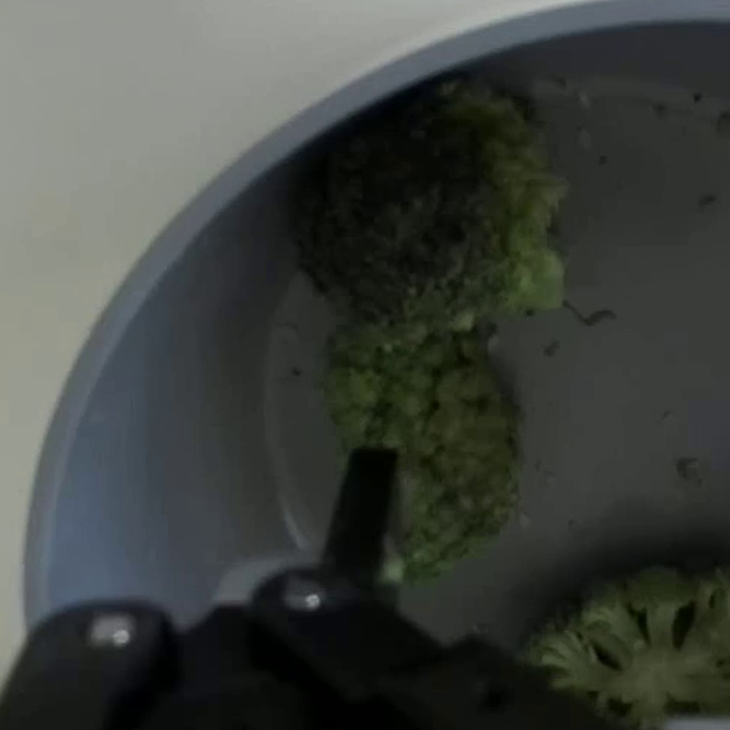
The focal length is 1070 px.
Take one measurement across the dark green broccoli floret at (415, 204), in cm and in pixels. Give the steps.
Physical size ≈ 5.6 cm
Opposite edges: (297, 204), (558, 204)
Size in the image = 558 - 297 = 261 px
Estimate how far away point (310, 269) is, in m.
0.232
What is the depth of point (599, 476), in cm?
28.3
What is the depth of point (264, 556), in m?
0.266
